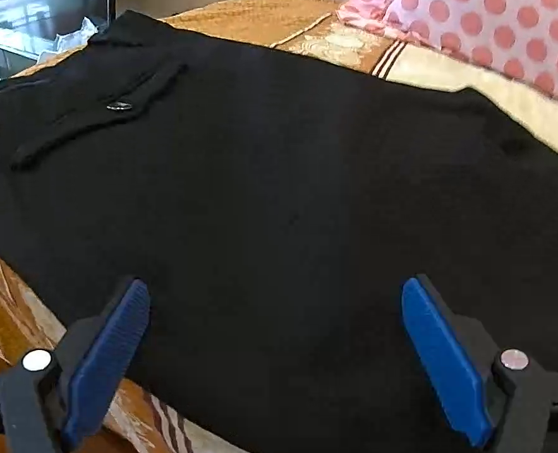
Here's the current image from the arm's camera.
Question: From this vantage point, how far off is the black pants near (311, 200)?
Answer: roughly 0.155 m

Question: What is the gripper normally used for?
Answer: It is used for grasping and moving objects.

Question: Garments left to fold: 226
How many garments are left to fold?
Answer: There are 226 garments left to fold.

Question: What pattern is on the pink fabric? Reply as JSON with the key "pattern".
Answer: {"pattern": "polka dots"}

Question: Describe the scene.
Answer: A large piece of black cloth, which looks like a garment, is spread over a patterned orange, brown and cream fabric. Part of a pink fabric with dots shows at the top right. Two blue-padded gripper fingers reach in from the bottom corners.

